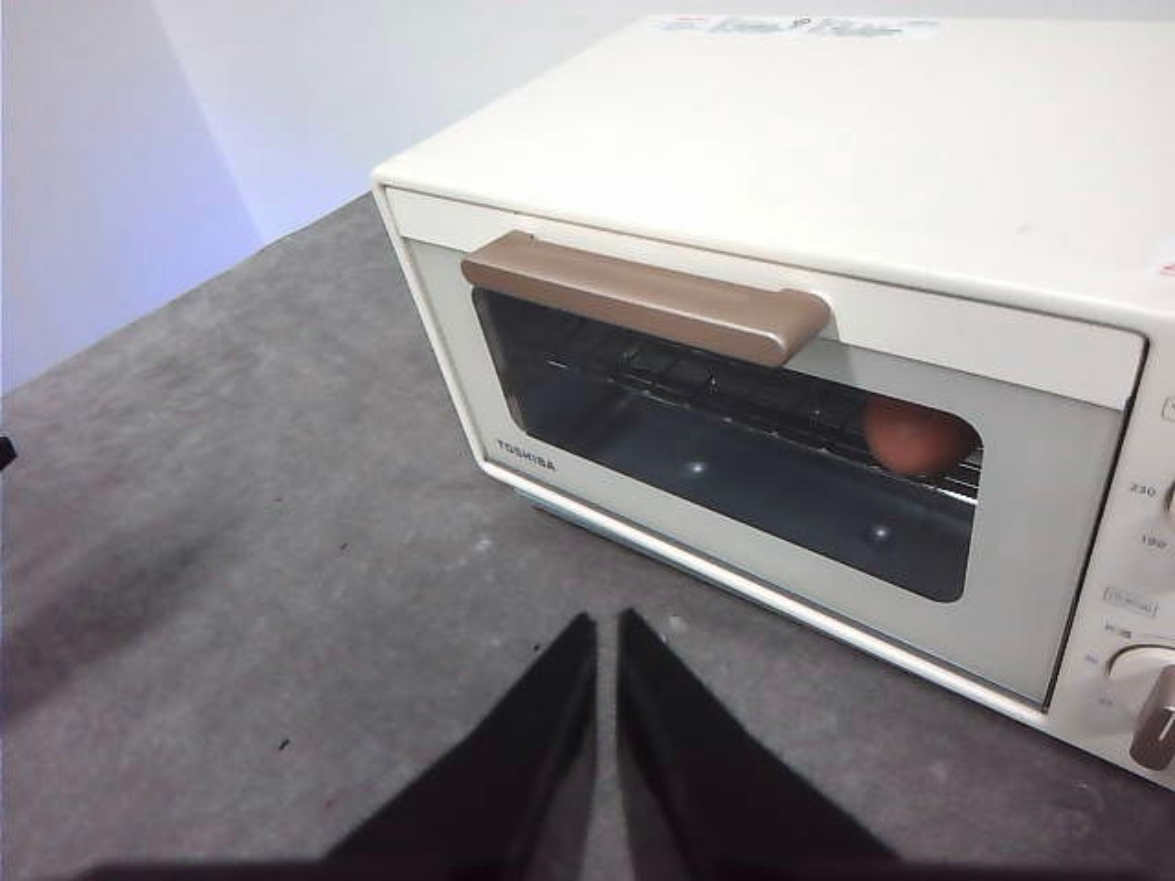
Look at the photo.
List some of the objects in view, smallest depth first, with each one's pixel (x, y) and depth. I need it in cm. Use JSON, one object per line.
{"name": "white toaster oven", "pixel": [861, 331], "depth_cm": 24.2}
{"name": "reddish brown round object", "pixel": [904, 437], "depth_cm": 29.1}

